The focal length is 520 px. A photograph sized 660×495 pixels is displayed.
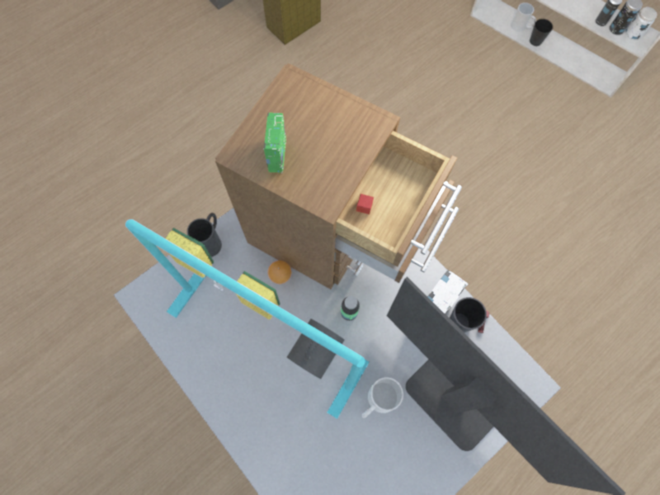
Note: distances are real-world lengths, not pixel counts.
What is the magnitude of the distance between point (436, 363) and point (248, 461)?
1.652 ft

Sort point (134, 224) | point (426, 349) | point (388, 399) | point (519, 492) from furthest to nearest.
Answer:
point (519, 492) → point (388, 399) → point (426, 349) → point (134, 224)

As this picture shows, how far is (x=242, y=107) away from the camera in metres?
2.489

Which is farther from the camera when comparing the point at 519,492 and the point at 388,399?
the point at 519,492

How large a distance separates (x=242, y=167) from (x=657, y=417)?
1.923 m

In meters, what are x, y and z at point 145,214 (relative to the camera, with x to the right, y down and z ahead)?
(-0.807, -0.146, 2.295)

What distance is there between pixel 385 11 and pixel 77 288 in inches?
78.26

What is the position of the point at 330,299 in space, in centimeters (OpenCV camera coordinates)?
(0.1, 13.9, 139.0)

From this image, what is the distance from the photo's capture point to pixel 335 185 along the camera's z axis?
3.299ft

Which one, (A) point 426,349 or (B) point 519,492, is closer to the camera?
(A) point 426,349

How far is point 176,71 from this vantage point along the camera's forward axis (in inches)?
100.70

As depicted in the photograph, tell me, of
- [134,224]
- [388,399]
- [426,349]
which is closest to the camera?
[134,224]

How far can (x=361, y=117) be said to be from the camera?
1059 millimetres

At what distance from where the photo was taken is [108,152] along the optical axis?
7.873 feet

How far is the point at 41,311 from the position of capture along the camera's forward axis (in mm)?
2141

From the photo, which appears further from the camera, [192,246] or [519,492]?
[519,492]

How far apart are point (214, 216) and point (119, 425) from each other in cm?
108.3

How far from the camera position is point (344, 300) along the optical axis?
1299 mm

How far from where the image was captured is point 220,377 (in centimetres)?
131.8

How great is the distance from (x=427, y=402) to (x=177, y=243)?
72.7 cm

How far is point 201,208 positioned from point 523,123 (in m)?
1.541

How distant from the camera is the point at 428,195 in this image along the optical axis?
3.375 ft

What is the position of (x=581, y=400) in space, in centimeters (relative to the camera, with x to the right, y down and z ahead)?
(97.6, 59.5, 203.8)
